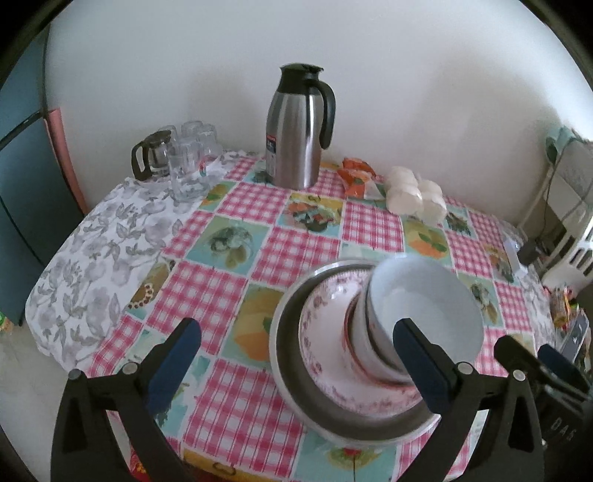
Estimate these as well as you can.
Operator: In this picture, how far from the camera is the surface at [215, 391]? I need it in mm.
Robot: 221 millimeters
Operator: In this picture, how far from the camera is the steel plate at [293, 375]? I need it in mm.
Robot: 197 millimeters
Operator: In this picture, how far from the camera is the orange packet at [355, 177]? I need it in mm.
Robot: 468 millimeters
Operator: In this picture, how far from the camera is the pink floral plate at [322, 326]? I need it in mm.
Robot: 252 millimeters
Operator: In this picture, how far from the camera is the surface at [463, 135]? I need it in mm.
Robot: 444 millimeters
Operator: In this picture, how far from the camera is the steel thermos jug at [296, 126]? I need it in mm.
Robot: 397 millimeters
